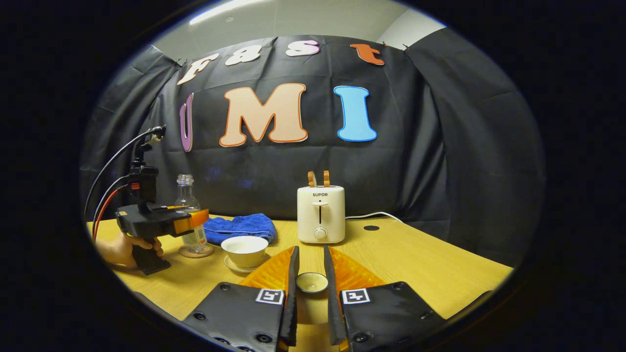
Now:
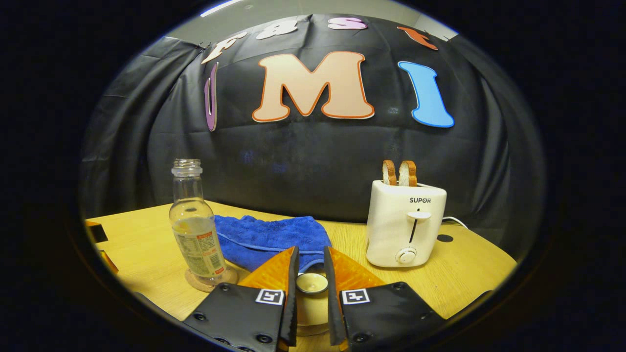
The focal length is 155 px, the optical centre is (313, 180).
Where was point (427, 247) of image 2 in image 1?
[335, 227]
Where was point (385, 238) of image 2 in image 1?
[306, 222]
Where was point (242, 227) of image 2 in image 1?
[215, 222]
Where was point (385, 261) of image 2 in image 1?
[309, 238]
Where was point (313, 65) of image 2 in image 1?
[265, 98]
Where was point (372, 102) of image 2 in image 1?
[307, 128]
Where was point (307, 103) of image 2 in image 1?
[259, 131]
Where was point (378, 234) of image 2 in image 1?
[301, 220]
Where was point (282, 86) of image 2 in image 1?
[241, 117]
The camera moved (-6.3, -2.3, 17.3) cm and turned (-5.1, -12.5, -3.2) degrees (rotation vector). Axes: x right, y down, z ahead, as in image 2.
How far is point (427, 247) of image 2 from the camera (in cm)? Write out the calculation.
Match in image 1: (335, 227)
Lens distortion: too large to triangulate
Estimated depth ≈ 19.0 cm
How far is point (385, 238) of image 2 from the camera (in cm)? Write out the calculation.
Match in image 1: (306, 222)
Lens distortion: too large to triangulate
Estimated depth ≈ 22.3 cm
